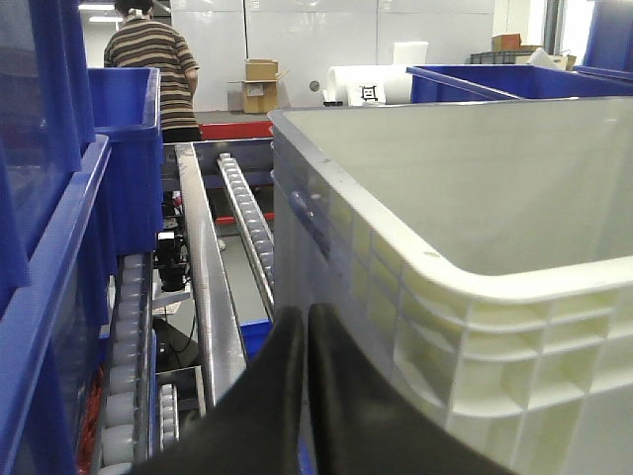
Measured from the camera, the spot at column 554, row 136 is 46.8 cm away.
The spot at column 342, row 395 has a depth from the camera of 7.9 cm.
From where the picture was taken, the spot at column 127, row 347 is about 47.1 cm away.
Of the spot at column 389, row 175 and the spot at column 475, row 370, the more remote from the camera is the spot at column 389, row 175.
